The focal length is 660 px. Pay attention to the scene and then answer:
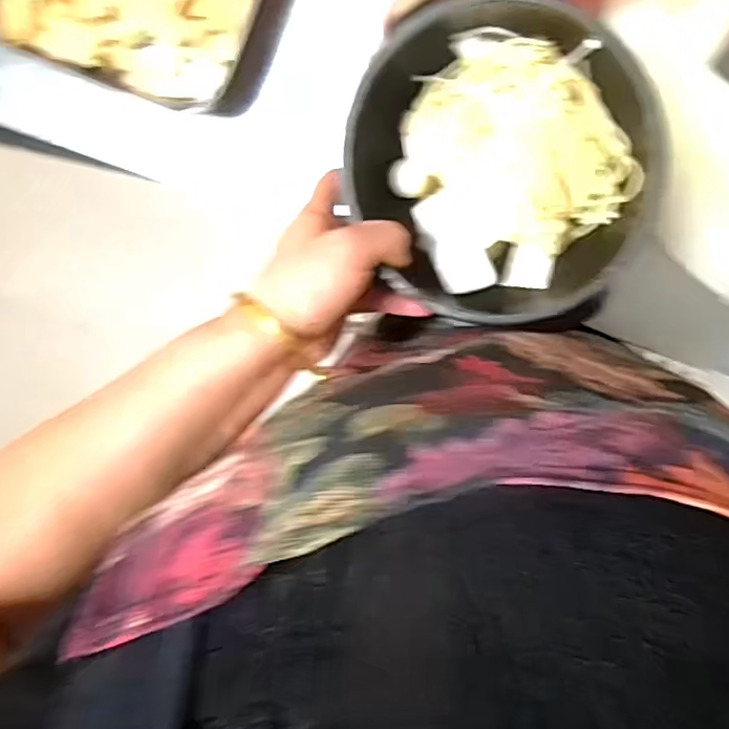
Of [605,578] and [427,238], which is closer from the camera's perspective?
[605,578]

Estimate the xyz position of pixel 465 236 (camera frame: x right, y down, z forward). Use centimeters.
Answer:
(6.2, -7.8, 38.3)

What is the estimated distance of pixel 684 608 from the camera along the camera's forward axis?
0.152m

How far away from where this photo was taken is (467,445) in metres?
0.175

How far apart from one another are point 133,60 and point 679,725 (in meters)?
0.501

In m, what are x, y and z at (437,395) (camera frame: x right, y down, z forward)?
(0.026, 0.009, 0.223)

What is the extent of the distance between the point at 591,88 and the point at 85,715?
0.372 metres

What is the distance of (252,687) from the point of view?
146mm

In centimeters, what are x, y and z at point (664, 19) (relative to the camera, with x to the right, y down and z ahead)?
(20.5, -23.5, 40.9)

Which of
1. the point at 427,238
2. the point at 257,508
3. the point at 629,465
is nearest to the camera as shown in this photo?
the point at 629,465

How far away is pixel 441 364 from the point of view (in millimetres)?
259

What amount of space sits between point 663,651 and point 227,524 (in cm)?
10.7

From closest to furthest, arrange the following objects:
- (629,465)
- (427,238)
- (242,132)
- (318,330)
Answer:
(629,465) < (318,330) < (427,238) < (242,132)

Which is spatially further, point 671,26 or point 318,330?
point 671,26

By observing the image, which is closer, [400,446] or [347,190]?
[400,446]

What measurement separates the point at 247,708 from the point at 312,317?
0.684 ft

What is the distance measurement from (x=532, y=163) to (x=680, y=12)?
0.169 meters

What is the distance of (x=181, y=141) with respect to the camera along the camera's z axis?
1.507 metres

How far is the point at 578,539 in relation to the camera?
0.523 feet

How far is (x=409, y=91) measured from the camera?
0.390m

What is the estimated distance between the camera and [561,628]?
0.490 feet

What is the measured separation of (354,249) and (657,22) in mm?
281

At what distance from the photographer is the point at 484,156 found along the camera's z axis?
36.7 cm
